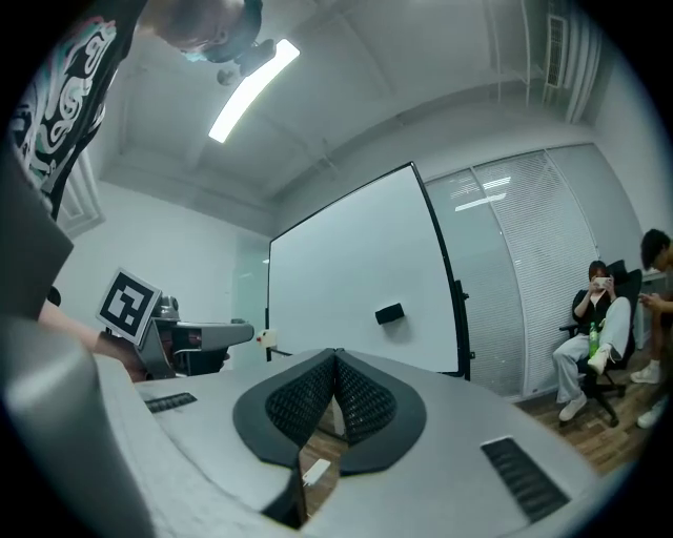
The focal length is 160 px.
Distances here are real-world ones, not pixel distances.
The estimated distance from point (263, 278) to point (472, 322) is 2.6 m.
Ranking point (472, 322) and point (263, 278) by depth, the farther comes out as point (263, 278).
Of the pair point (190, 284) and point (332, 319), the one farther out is point (190, 284).
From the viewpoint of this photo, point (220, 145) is 1.7 m away.
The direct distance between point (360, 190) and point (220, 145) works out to 2.5 m.
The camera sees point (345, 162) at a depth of 2.3 m.
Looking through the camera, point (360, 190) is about 0.8 m away.
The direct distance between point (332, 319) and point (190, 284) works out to 1.9 m.
